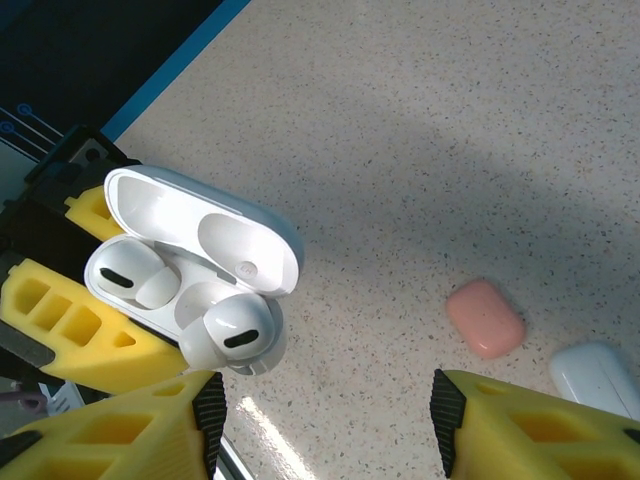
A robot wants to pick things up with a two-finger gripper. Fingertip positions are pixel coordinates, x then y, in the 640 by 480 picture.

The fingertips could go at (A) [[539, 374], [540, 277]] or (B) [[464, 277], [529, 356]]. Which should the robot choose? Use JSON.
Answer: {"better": "B", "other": "misses"}

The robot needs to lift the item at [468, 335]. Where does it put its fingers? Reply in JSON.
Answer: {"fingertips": [[448, 342], [520, 299]]}

